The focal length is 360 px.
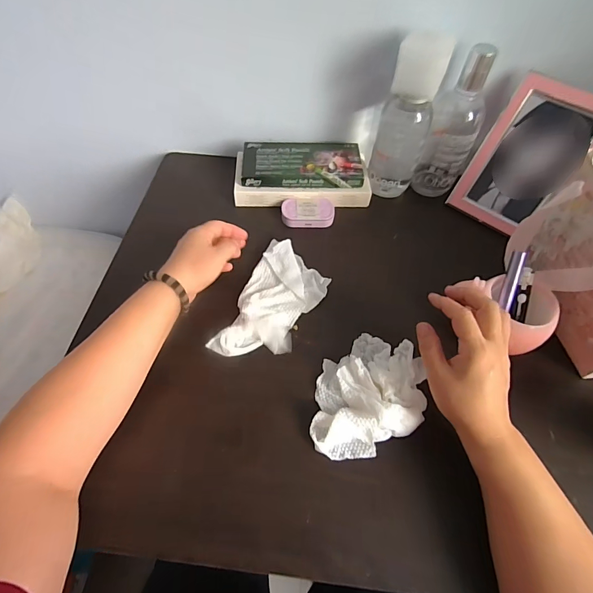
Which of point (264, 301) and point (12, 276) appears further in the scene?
point (12, 276)

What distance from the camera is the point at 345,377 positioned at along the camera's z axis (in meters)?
0.39

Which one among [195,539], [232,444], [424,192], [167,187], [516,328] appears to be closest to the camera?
[195,539]

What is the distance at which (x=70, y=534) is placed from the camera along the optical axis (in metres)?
0.27

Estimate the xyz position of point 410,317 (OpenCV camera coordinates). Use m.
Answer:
(0.188, 0.038, 0.603)

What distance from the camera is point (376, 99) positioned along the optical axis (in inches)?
22.28

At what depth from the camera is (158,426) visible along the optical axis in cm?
36.2

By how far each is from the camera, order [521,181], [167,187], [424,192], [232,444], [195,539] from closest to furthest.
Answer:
[195,539] → [232,444] → [521,181] → [167,187] → [424,192]

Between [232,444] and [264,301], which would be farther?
[264,301]

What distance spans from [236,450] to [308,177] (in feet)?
1.33

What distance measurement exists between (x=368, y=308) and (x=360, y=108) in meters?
0.32

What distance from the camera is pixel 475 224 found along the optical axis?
1.859 ft

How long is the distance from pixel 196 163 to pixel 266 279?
276mm

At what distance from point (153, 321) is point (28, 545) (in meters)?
0.19

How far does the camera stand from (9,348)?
59.3cm

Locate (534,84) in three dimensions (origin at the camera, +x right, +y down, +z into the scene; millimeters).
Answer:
(305, -270, 499)

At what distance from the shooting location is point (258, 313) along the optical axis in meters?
0.45

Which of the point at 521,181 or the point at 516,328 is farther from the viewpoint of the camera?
the point at 521,181

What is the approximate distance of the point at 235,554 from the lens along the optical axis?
30.6 centimetres

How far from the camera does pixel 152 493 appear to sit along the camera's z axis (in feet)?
1.07

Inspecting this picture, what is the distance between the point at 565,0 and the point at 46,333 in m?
0.89

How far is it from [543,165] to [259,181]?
0.38m

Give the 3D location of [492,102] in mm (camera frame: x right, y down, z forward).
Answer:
(279, -274, 548)
